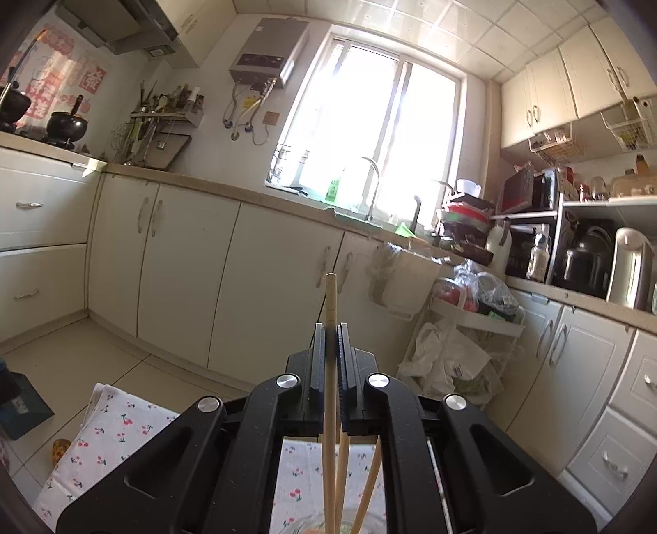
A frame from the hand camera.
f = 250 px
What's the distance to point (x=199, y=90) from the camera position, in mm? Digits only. 1130
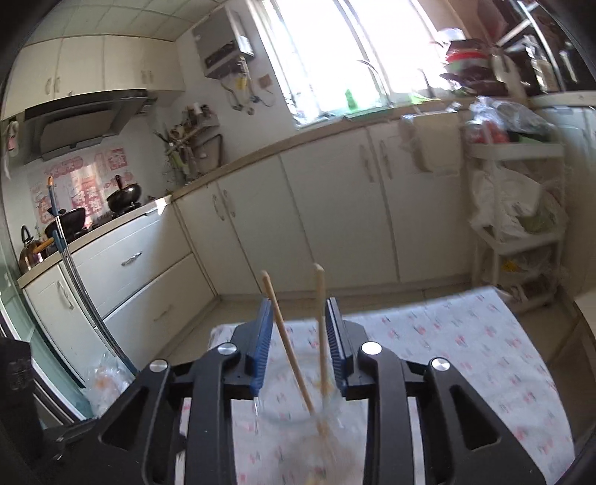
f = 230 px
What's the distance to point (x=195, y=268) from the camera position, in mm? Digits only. 1306
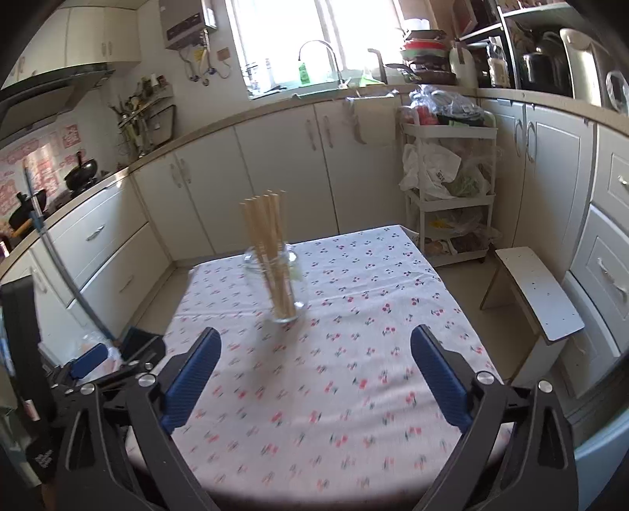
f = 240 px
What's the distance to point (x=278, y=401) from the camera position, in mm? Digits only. 264
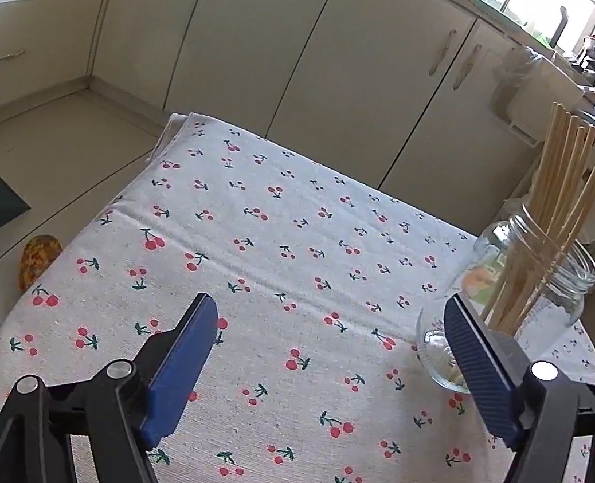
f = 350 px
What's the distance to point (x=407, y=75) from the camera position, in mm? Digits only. 822
